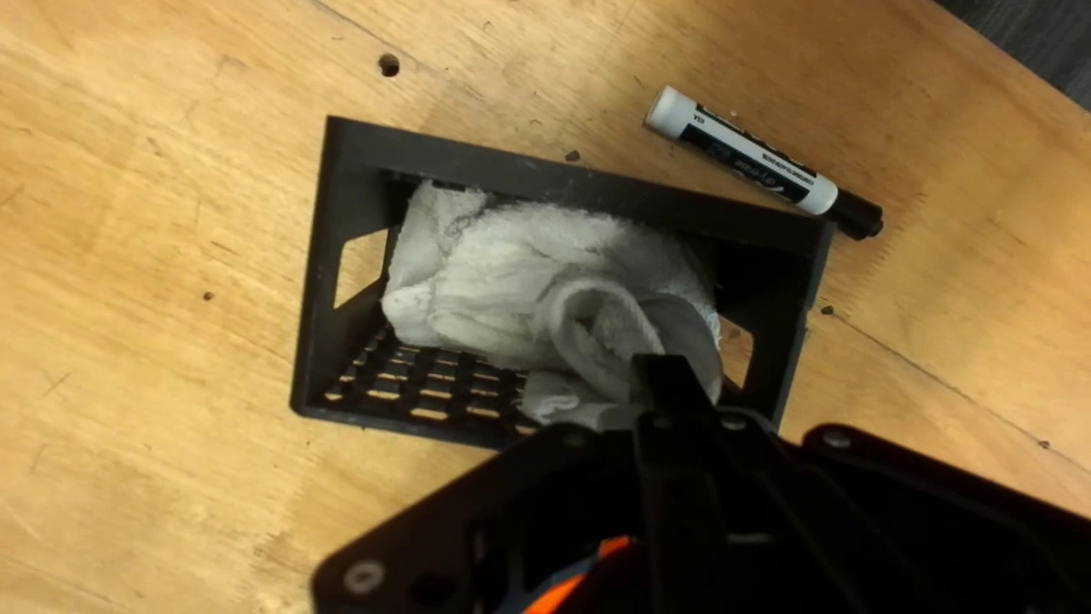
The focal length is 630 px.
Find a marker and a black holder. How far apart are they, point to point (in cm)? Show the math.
Marker: at (679, 118), depth ≈ 27.0 cm
Black holder: at (377, 373), depth ≈ 20.2 cm
Gap across the image ≈ 15.2 cm
Depth gap = 27.0 - 20.2 = 6.8 cm
Total distance = sqrt(gap across the image^2 + depth gap^2) = sqrt(15.2^2 + 6.8^2) = 16.7 cm
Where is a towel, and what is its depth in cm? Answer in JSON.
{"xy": [543, 286], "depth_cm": 19.9}
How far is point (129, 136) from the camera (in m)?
0.274
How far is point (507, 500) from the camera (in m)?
0.101
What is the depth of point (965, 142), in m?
0.297
